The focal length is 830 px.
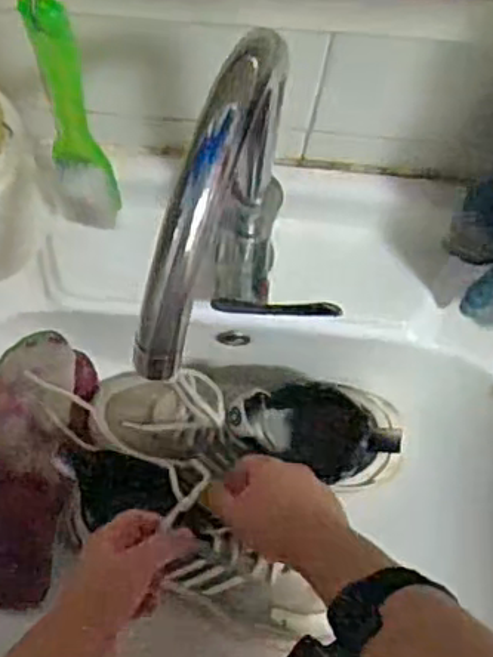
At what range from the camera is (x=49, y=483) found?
71.6cm

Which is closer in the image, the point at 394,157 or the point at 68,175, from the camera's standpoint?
the point at 68,175

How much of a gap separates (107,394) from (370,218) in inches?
10.94

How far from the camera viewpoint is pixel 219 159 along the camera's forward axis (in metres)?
0.347

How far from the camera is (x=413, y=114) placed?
1.958ft

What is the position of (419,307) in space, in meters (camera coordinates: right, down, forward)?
(0.144, -0.018, 0.713)

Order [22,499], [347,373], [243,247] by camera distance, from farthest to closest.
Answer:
[347,373]
[22,499]
[243,247]

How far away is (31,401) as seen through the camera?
72.6cm

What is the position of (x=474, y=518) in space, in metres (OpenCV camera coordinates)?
(0.184, 0.154, 0.695)

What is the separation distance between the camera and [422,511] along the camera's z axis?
723mm

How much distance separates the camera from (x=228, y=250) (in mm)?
631

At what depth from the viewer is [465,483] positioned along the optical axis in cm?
70.6

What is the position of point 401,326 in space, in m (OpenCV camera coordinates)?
(0.132, -0.002, 0.730)

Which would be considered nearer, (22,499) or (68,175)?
(68,175)

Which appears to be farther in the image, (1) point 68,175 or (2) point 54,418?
(2) point 54,418

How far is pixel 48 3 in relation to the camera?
0.409 metres

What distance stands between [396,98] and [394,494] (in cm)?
34.2

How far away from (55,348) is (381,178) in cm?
31.3

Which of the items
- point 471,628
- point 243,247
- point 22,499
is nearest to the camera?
point 471,628

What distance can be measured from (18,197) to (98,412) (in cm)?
24.4

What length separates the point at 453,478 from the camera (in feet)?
2.340

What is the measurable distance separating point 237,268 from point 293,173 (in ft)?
0.389

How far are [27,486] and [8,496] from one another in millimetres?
19
